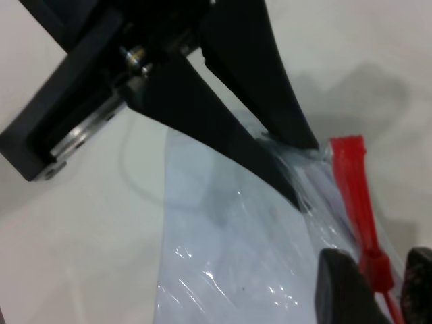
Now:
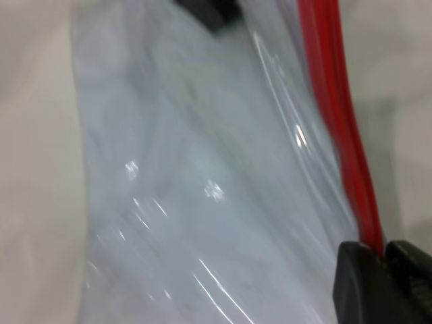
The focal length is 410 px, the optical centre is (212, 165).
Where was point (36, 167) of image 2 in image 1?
[89, 225]
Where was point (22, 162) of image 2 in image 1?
[77, 220]
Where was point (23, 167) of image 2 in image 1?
[78, 225]
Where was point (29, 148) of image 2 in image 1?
[84, 208]
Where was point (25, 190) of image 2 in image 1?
[79, 246]
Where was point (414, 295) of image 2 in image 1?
on the gripper
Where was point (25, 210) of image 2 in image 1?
[79, 264]
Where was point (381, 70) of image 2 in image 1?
[397, 146]
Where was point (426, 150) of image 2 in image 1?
out of view
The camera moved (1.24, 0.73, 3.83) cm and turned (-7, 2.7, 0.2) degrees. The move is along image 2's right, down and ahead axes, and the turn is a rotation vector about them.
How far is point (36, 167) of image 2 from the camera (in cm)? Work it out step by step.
Same point in image 1: (89, 225)
Lens distortion: small
With the camera's turn undone = (89, 225) rotated by (7, -2.7, -0.2) degrees = (69, 175)
Disparity in x = 69 − 36 = 33 px
Pixels from centre = 69 − 212 = -143 px
Depth = (focal length × move right − pixels from centre × move ahead) / disparity = (410 × 1.24 − (-143) × 3.83) / 33 = (508.4 − (-547.69)) / 33 = 1056.09 / 33 = 32.0 cm
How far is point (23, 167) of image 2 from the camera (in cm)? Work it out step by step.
Same point in image 1: (78, 225)
Lens distortion: small
With the camera's turn undone = (78, 225) rotated by (7, -2.7, -0.2) degrees = (58, 176)
Disparity in x = 58 − 23 = 35 px
Pixels from centre = 58 − 212 = -154 px
Depth = (focal length × move right − pixels from centre × move ahead) / disparity = (410 × 1.24 − (-154) × 3.83) / 35 = (508.4 − (-589.82)) / 35 = 1098.22 / 35 = 31.4 cm
